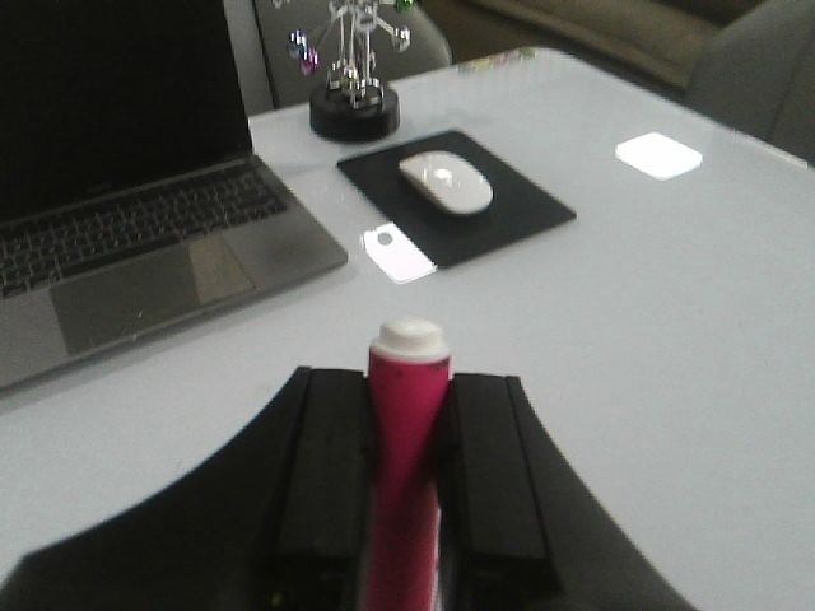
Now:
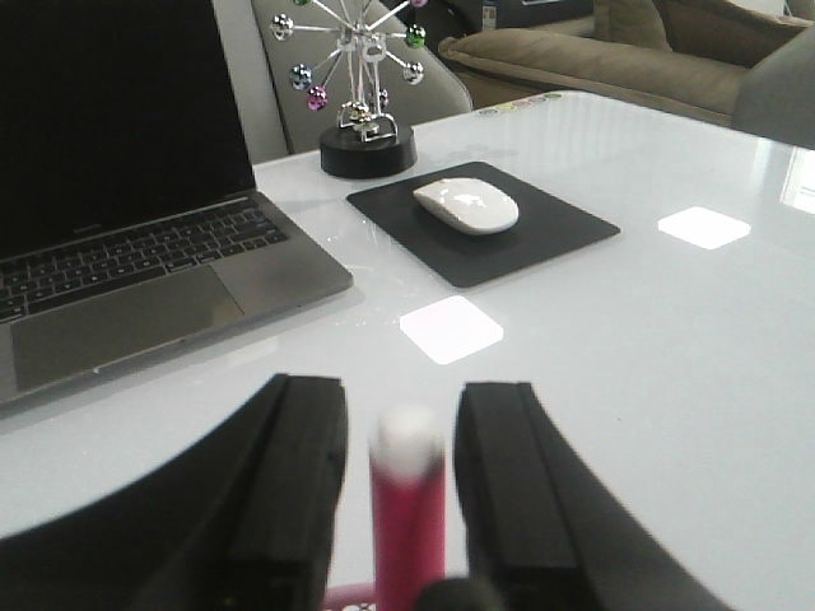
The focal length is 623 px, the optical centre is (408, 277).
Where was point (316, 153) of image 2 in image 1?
[305, 109]
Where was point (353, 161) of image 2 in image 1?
[341, 124]
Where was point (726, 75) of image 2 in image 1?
[692, 30]
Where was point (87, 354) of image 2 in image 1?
[124, 321]
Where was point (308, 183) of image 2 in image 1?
[300, 144]
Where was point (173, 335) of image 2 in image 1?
[197, 305]
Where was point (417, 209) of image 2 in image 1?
[401, 183]
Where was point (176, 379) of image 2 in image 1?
[203, 346]
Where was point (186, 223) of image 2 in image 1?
[191, 186]
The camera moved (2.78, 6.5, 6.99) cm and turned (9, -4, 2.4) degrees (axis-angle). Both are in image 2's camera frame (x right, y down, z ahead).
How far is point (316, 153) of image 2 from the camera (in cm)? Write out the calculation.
Same point in image 1: (305, 109)
Lens distortion: small
Without the rotation = (305, 109) rotated by (-9, 4, -2.4) degrees = (347, 215)
Disparity in y = 215 − 153 = 62 px
Pixels from centre = 215 − 277 = -62 px
Depth = (focal length × move down − pixels from centre × move ahead) / disparity = (623 × 6.5 − (-62) × 6.99) / 62 = (4049.5 − (-433.38)) / 62 = 4482.88 / 62 = 72.3 cm
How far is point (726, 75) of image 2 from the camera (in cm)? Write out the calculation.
Same point in image 1: (692, 30)
Lens distortion: small
Without the rotation = (692, 30) rotated by (-9, 4, -2.4) degrees = (722, 119)
Disparity in y = 119 − 75 = 44 px
Pixels from centre = 119 − 277 = -158 px
Depth = (focal length × move down − pixels from centre × move ahead) / disparity = (623 × 6.5 − (-158) × 6.99) / 44 = (4049.5 − (-1104.42)) / 44 = 5153.92 / 44 = 117.1 cm
